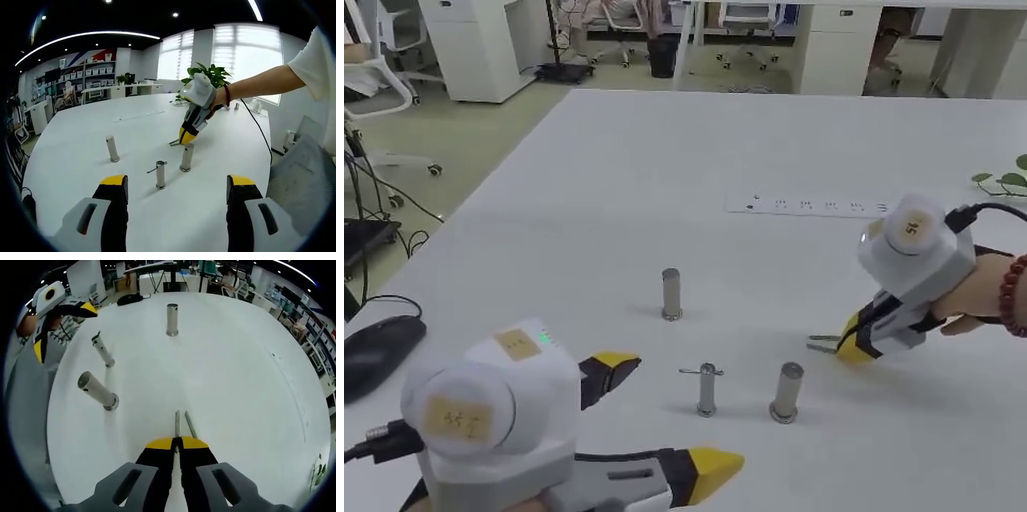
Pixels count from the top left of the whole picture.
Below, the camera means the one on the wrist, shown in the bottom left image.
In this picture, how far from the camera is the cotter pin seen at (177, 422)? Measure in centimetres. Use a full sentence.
From where the picture was taken, the cotter pin seen at (177, 422) is about 13.1cm away.
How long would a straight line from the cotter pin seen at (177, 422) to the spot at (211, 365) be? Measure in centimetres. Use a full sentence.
The estimated distance from the spot at (211, 365) to the cotter pin seen at (177, 422) is 10.5cm.
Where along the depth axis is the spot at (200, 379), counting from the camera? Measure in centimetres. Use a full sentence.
In this image, the depth of the spot at (200, 379) is roughly 16.0cm.
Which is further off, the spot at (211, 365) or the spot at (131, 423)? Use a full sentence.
Comparing how far the spot at (211, 365) and the spot at (131, 423) are from the camera, the farther is the spot at (211, 365).
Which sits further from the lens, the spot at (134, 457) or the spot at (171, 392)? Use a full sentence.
In this photo, of the spot at (171, 392) and the spot at (134, 457), the more distant one is the spot at (171, 392).
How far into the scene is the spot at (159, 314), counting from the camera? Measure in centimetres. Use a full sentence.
The camera is separated from the spot at (159, 314) by 25.6cm.
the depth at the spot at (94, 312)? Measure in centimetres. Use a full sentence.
The depth of the spot at (94, 312) is 12.3cm.
